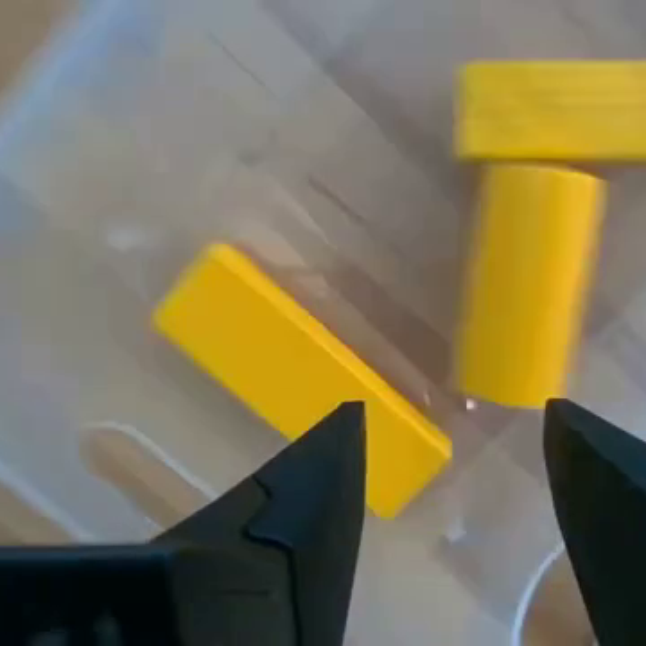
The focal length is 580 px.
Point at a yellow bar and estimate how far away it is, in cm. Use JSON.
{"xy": [228, 316], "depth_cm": 16.1}
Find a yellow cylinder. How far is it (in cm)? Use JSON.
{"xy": [532, 261], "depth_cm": 14.9}
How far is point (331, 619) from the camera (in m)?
0.08
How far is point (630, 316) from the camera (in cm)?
17.9
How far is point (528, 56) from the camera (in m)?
0.17
